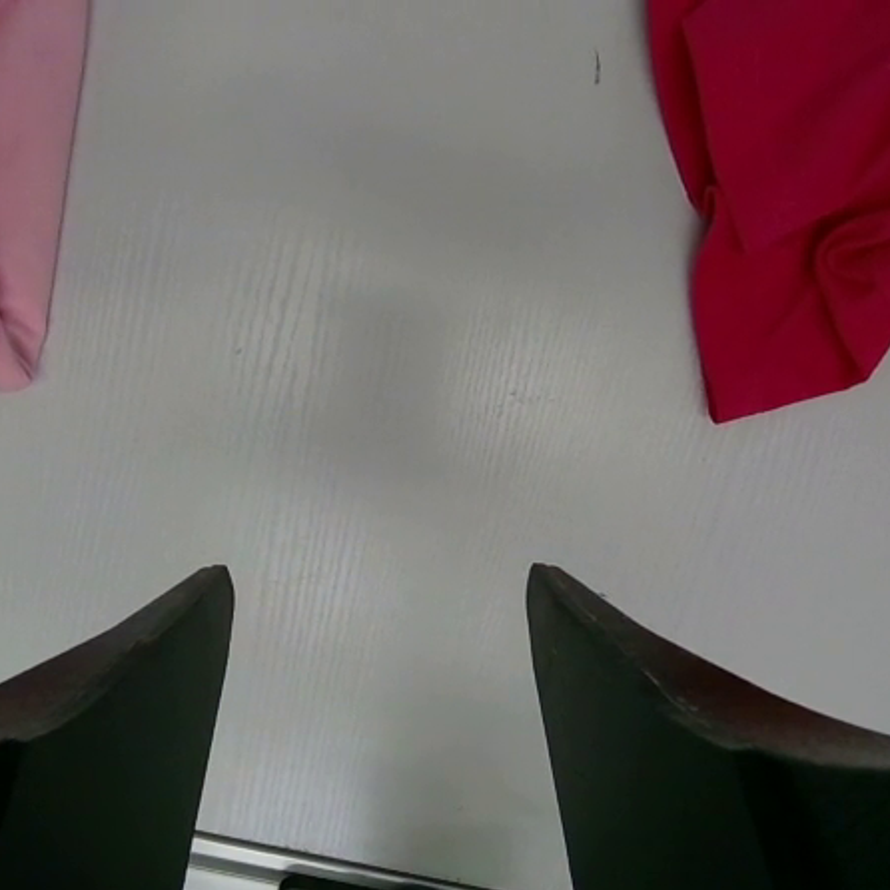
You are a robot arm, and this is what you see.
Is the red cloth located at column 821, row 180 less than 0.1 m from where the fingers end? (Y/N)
N.
